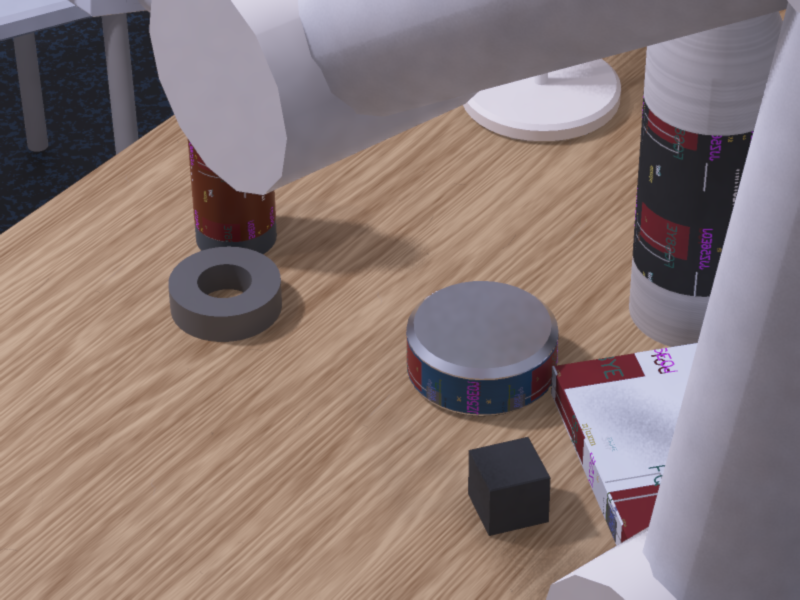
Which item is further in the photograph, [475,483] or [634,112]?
[634,112]

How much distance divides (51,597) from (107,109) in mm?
2083

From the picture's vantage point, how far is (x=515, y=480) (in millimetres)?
1188

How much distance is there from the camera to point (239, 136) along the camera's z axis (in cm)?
90.1

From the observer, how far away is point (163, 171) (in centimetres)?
146.1

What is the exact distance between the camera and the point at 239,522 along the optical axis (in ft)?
3.981

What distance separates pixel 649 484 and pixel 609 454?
0.099 feet

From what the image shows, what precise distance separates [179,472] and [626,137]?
410 millimetres

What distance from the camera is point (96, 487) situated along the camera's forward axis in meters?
1.235

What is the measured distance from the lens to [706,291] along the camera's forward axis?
4.237ft

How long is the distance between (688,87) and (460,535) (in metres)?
0.264

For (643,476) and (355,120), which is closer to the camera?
(355,120)

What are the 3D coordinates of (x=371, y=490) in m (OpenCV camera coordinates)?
(-0.015, 0.102, 1.231)

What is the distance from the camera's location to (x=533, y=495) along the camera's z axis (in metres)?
1.194

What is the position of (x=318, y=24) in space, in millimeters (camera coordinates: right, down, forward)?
(-30, -103, 858)

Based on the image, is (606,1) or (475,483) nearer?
(606,1)

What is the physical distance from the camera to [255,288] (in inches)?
52.63
